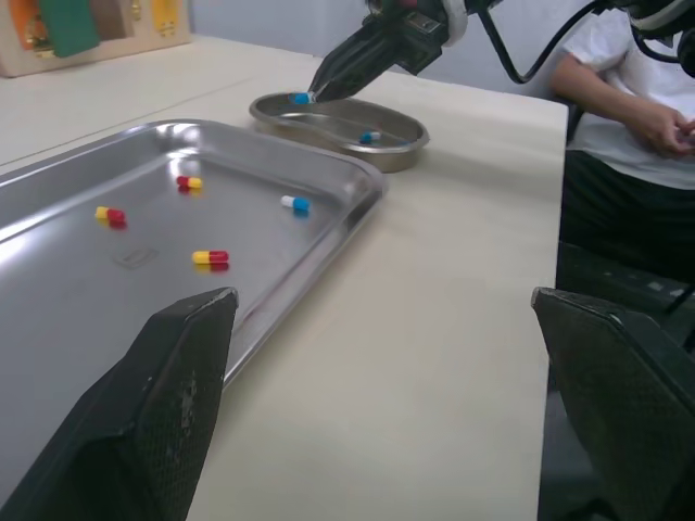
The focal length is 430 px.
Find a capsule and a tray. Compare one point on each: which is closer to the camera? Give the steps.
Capsule: pixel (201, 257), depth ~ 24.3 cm
Tray: pixel (406, 132), depth ~ 40.9 cm
Depths: 24.3 < 40.9
Answer: capsule
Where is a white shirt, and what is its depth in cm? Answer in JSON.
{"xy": [604, 46], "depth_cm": 99.5}
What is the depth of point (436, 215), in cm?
31.5
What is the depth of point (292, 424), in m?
0.17
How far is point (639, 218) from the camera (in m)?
0.98
